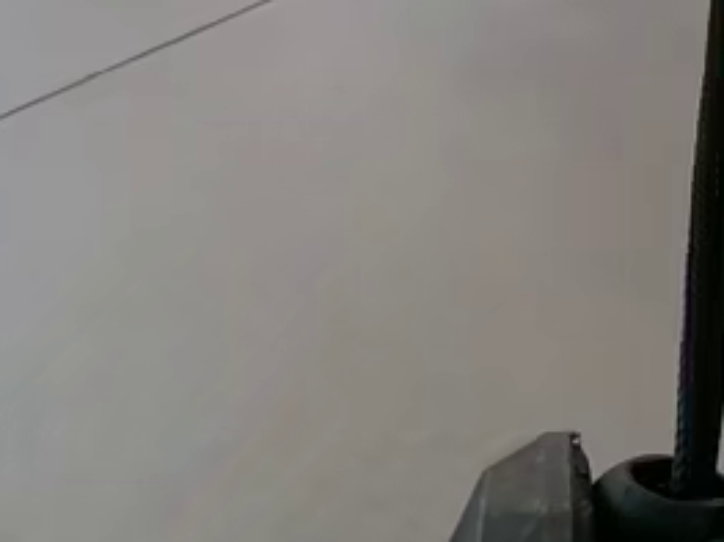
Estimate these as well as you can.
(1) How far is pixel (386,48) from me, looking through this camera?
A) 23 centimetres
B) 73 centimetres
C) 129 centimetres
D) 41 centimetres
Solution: A)
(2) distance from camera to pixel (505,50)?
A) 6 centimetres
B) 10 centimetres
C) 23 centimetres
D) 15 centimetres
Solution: C)
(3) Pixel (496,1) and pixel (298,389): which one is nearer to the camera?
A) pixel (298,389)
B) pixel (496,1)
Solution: A)
